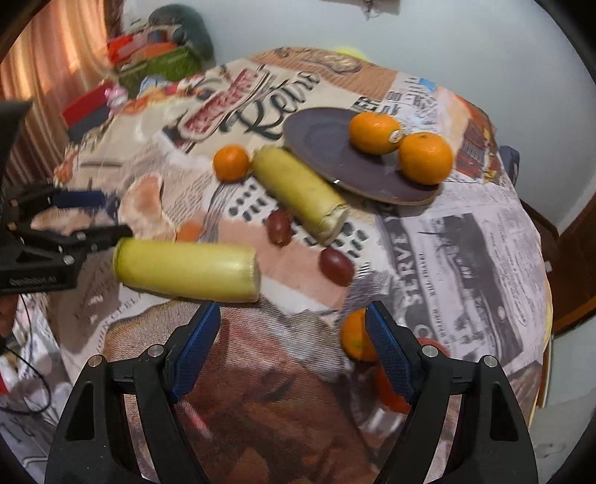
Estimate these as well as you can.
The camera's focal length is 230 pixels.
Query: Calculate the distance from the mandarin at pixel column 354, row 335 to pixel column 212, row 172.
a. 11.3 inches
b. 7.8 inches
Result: b
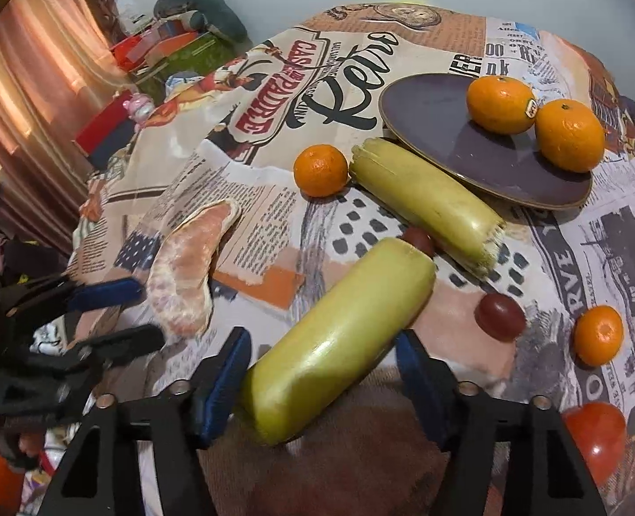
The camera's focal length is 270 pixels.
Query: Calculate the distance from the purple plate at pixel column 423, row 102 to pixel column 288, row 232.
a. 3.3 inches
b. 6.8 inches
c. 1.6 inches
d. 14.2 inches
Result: b
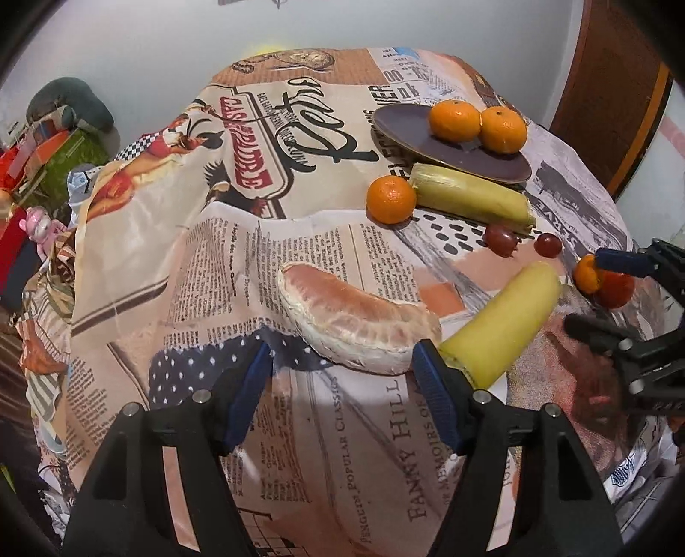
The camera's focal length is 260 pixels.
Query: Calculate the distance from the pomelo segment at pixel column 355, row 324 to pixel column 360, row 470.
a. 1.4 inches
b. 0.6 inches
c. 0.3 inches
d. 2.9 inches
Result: d
